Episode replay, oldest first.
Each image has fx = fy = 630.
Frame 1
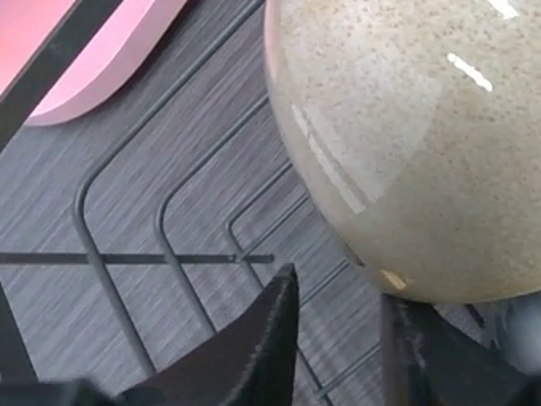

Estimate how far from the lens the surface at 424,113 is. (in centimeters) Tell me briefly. Close to 9.6 cm.
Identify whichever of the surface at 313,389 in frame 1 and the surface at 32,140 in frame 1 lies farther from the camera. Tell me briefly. The surface at 32,140 in frame 1.
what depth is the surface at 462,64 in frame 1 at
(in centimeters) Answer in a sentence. The depth is 9.1 cm.
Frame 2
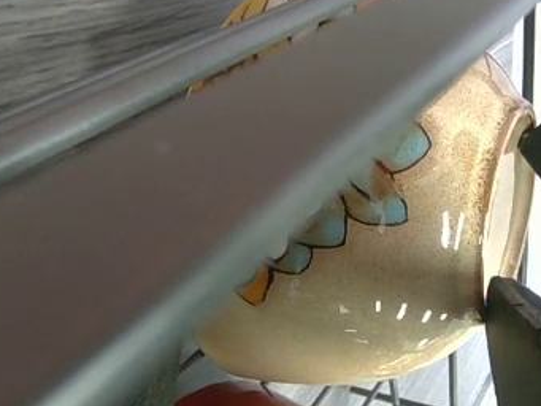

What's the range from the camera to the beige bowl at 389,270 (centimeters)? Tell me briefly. 12.6 cm.
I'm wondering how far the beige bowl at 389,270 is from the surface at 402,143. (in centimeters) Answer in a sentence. I get 2.6 cm.
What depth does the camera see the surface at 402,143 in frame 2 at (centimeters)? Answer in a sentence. It's 12.3 cm away.
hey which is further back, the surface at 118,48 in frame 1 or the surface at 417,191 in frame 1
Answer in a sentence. The farther one is the surface at 118,48 in frame 1.
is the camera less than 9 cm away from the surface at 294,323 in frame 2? no
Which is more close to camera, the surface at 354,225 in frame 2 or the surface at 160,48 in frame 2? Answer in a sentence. The closer one is the surface at 354,225 in frame 2.
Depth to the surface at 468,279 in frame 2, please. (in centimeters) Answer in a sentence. It's 12.9 cm away.
